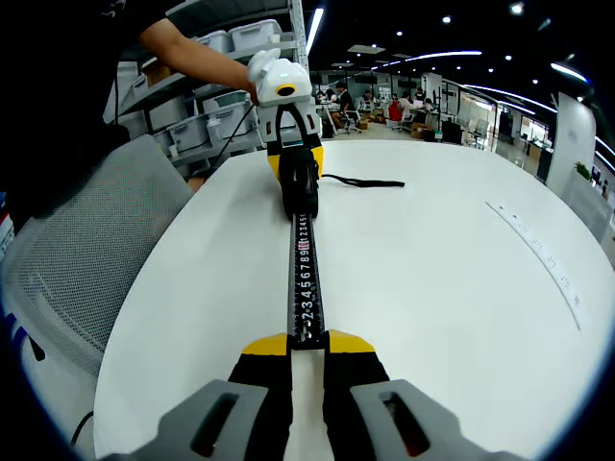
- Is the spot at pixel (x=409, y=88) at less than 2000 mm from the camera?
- No
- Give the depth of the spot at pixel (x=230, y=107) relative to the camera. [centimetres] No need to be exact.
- 105 cm
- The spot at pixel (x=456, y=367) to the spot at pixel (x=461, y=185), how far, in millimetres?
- 359 mm
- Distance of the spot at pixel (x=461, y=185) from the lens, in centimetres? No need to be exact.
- 32 cm
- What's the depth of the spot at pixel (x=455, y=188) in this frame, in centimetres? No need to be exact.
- 31 cm
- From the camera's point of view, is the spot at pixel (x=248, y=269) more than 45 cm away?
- No
